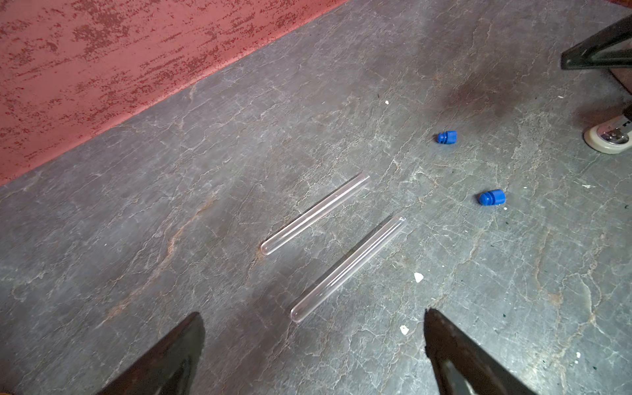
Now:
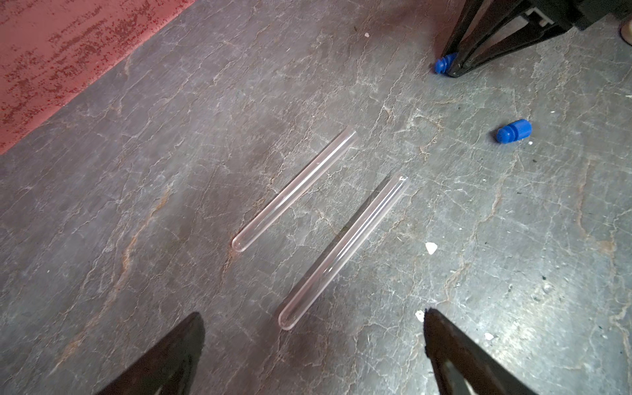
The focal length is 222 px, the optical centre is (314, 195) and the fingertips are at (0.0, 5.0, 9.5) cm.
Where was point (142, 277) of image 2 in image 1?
[182, 262]
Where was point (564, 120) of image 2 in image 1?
[533, 196]
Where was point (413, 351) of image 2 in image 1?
[395, 357]
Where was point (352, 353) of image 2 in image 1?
[345, 350]
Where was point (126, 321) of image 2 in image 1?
[165, 295]
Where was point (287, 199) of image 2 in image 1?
[309, 220]
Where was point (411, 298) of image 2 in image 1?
[398, 314]
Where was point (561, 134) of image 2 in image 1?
[530, 206]
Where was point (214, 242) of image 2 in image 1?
[245, 244]
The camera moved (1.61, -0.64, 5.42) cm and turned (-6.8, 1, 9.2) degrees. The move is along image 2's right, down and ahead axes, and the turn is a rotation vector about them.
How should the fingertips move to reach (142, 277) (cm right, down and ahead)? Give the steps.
Match in image 1: (182, 262)
Lens distortion: small
With the camera's turn undone = (182, 262) rotated by (6.8, -1, -9.2) degrees = (191, 255)
Shift in x = 191 - 142 = 49 px
Pixels from centre = 191 - 314 = -123 px
Depth = (focal length · move right - pixels from centre · move ahead) / shift = (222 · 1.61 - (-123) · 5.42) / 49 = (357.42 - (-666.66)) / 49 = 1024.08 / 49 = 20.9 cm
Right of the camera ≈ -16.4 cm
Down from the camera ≈ 7.2 cm
Offset = (right, down, depth) - fingertips = (-16.4, 7.2, 20.9) - (0.0, 5.0, 9.5) = (-16.4, 2.2, 11.4) cm
Would closing now pinch that exact spot? no
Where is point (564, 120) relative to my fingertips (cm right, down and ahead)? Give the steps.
Match in image 1: (533, 196)
Lens distortion: small
With the camera's turn undone = (533, 196) rotated by (6.8, -1, -9.2) degrees = (524, 135)
Shift in x = 524 - 564 = -40 px
Pixels from centre = 524 - 314 = 210 px
Depth = (focal length · move right - pixels from centre · move ahead) / shift = (222 · 1.61 - 210 · 5.42) / (-40) = (357.42 - 1138.2) / (-40) = -780.78 / (-40) = 19.5 cm
Right of the camera ≈ 22.0 cm
Down from the camera ≈ -6.2 cm
Offset = (right, down, depth) - fingertips = (22.0, -6.2, 19.5) - (0.0, 5.0, 9.5) = (22.0, -11.2, 10.0) cm
Would closing now pinch that exact spot? no
